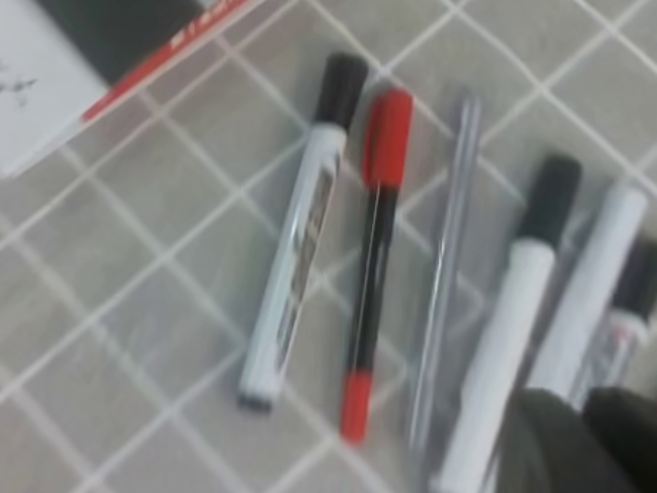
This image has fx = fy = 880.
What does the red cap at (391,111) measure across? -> roughly 1.6cm
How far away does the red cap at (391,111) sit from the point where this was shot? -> roughly 32.4cm
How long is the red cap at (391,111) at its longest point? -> roughly 3.7cm
